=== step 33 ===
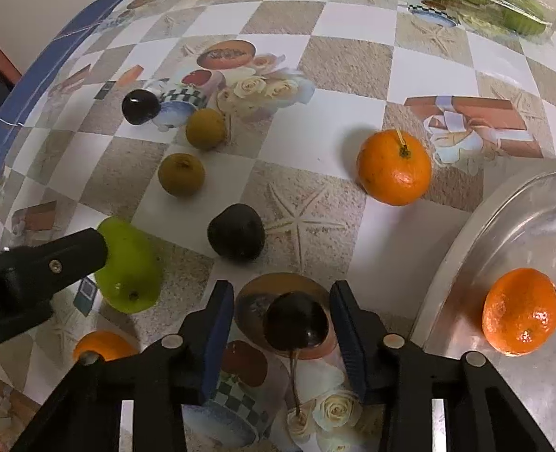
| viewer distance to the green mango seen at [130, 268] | 12 cm |
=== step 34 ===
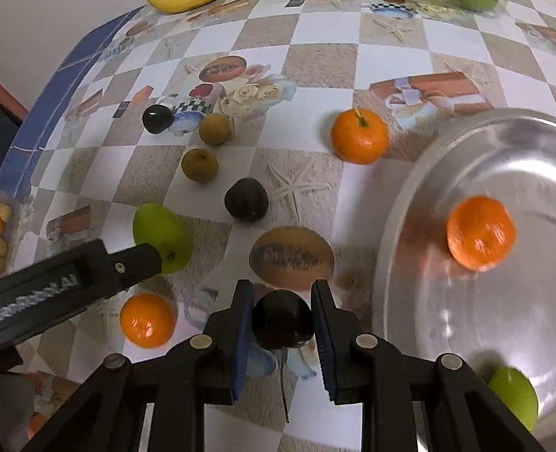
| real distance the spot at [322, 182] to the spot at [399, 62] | 13 cm |
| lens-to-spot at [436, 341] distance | 13 cm |
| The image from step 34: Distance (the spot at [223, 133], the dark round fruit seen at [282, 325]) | 15 cm |
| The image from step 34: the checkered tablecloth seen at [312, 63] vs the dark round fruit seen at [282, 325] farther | The checkered tablecloth |
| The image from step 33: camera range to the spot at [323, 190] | 15 cm |
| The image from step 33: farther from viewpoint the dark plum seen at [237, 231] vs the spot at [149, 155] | The spot at [149, 155] |
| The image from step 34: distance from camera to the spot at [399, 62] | 20 cm |
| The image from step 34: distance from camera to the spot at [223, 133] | 21 cm |
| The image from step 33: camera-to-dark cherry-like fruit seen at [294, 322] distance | 11 cm |
